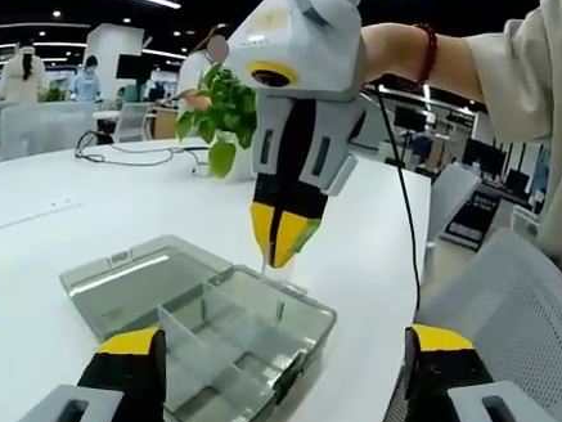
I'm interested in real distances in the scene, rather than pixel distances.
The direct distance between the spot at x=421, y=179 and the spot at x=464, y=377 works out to 1629 mm.
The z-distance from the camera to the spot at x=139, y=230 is 391 mm.
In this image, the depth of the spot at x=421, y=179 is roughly 1472 mm.
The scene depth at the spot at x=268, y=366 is 211 mm.
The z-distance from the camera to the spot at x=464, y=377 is 63 mm.
